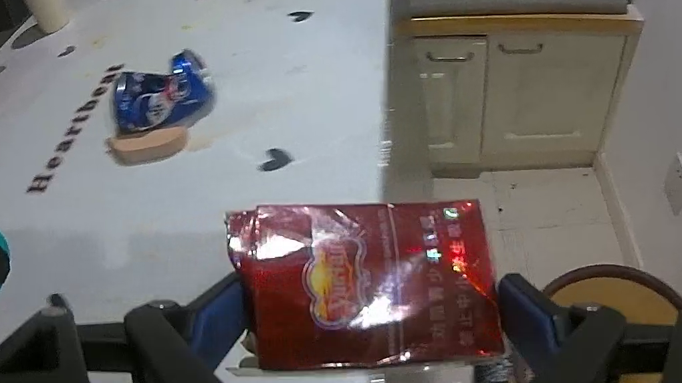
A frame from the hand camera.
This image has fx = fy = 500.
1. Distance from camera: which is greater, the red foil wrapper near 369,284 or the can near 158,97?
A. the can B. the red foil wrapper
A
